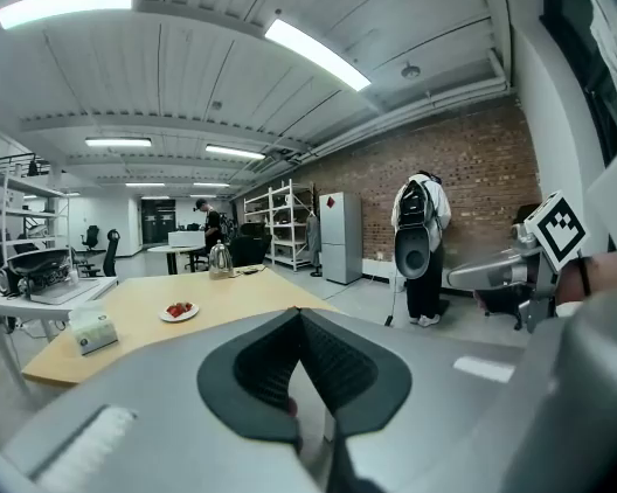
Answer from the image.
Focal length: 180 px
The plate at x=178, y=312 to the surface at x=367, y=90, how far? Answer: approx. 304 centimeters
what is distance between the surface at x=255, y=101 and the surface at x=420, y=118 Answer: approx. 247 centimeters
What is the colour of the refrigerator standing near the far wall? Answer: Silver-grey
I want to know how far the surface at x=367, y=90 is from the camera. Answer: approx. 185 centimeters
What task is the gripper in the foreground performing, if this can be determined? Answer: Unclear; it holds nothing visible
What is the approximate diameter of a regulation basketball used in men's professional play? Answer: A regulation men's basketball is approximately 24 centimetres in diameter.
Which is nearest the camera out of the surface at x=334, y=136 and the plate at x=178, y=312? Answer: the plate at x=178, y=312
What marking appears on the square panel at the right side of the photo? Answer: It bears a blocky black-and-white marker pattern resembling a fiducial code.
